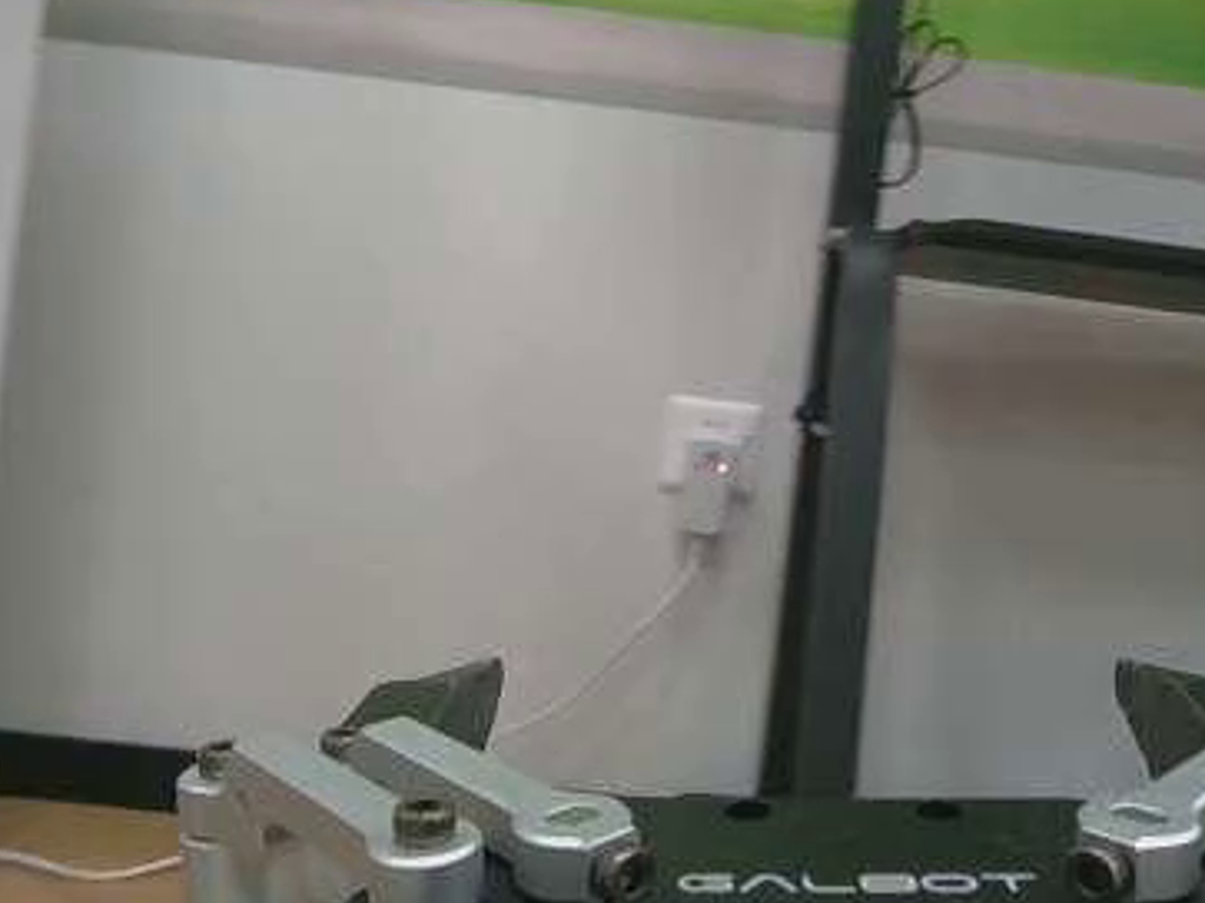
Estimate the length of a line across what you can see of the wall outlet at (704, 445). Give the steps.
Real size ≈ 8.5 cm
Opposite edges: (661, 441), (753, 450)
Size in the image = √((753 - 661)² + (450 - 441)²) = 92 px
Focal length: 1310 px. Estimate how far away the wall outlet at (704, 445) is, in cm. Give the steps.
Depth = focal length × real size / size in the image = 1310 × 8.5 / 92 = 121.0 cm
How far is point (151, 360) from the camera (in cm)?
117.1
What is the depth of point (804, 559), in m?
1.056
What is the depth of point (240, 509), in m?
1.182
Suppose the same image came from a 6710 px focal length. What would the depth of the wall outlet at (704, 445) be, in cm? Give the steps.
Depth = focal length × real size / size in the image = 6710 × 8.5 / 92 = 619.9 cm
